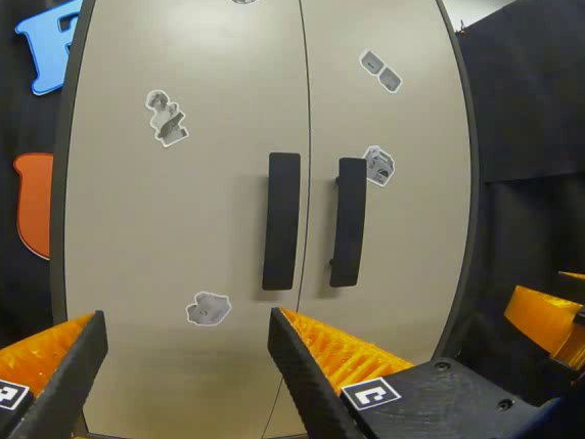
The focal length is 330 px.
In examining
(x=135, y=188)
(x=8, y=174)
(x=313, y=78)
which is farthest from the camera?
(x=8, y=174)

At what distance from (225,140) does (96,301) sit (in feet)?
0.762

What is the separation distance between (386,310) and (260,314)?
0.161 metres

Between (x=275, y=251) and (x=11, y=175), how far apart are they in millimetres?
660

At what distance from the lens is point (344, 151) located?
349 millimetres

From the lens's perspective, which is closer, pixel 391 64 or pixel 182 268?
pixel 182 268

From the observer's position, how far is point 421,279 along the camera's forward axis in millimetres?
404

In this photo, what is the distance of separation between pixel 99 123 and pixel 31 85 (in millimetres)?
562

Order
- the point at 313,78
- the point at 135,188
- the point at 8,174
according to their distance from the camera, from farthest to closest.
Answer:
the point at 8,174
the point at 313,78
the point at 135,188

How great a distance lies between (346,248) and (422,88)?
25.6 centimetres

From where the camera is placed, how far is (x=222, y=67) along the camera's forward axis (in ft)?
0.980

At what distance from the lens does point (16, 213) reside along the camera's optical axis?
0.540 metres

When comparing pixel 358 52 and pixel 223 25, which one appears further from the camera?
pixel 358 52

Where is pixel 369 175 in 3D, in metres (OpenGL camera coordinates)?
(0.089, 0.053, -0.361)

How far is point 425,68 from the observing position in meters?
0.381

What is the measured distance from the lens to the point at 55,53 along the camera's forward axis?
0.544 meters

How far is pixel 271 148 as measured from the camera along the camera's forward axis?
0.325 meters

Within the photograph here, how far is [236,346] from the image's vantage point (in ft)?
1.109

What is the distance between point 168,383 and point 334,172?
330mm

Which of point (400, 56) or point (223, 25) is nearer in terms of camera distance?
point (223, 25)

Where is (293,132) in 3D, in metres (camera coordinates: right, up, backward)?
(0.003, 0.101, -0.331)

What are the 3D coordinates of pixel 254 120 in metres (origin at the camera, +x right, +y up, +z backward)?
(-0.036, 0.114, -0.316)

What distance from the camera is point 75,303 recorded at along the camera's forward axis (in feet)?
0.908
